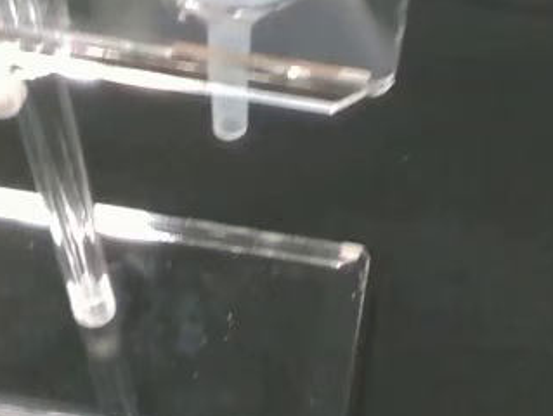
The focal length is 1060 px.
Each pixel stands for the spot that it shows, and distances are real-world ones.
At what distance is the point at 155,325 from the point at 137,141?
95 millimetres

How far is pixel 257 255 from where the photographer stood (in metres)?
0.421

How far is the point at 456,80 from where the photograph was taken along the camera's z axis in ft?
1.593

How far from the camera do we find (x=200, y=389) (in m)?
0.384

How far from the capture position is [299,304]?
0.407m

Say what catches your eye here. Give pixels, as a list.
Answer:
- transparent funnel stand (49, 345)

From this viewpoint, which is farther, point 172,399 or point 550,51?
point 550,51

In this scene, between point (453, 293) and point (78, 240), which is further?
point (453, 293)

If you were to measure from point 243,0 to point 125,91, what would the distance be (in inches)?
10.18

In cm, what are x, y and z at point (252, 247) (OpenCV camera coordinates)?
(-1.0, 1.6, 42.4)

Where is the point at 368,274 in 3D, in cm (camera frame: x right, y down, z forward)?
(3.6, 2.6, 41.6)

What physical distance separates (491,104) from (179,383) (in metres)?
0.195

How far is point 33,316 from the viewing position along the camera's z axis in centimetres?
40.2

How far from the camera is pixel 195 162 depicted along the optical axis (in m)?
0.452

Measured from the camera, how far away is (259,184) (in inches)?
17.55

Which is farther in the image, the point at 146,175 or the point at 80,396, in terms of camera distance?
the point at 146,175

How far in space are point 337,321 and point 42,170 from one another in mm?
133

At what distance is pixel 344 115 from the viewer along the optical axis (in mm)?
471
